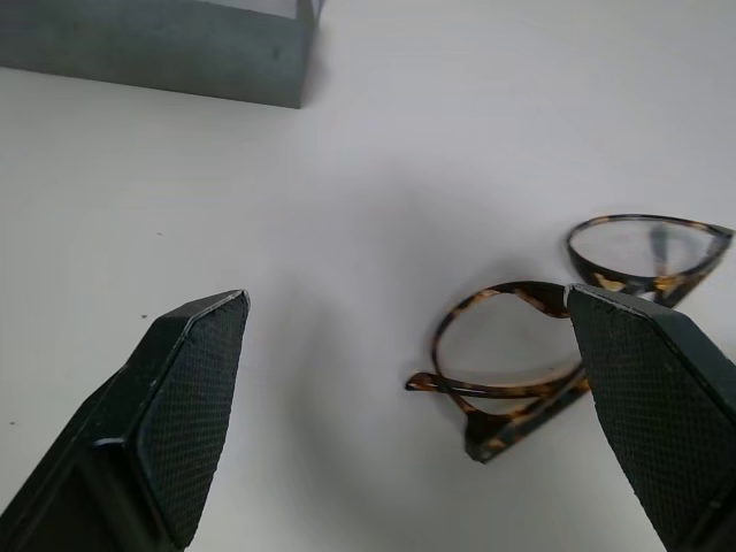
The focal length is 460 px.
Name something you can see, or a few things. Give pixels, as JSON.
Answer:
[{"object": "glasses", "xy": [541, 334]}]

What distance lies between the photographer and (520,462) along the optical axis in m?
0.126

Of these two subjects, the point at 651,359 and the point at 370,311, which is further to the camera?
the point at 370,311

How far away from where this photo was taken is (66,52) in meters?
0.184

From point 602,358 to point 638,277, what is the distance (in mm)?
98

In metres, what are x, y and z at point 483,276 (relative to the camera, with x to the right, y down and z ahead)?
(0.043, 0.000, 0.163)

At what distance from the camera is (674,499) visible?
65 mm

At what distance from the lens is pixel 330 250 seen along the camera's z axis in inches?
6.35

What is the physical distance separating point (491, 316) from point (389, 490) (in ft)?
0.217

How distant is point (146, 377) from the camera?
6.2 cm

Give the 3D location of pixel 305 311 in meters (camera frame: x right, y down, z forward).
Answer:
(-0.018, 0.012, 0.148)

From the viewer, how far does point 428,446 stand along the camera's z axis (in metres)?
0.131

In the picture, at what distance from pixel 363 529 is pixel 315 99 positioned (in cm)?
16.6

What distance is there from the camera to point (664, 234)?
17.8cm

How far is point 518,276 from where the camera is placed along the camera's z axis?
0.536 ft

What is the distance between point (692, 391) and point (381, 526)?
0.267 ft

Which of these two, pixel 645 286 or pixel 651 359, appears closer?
pixel 651 359

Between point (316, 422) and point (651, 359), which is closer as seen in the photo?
point (651, 359)
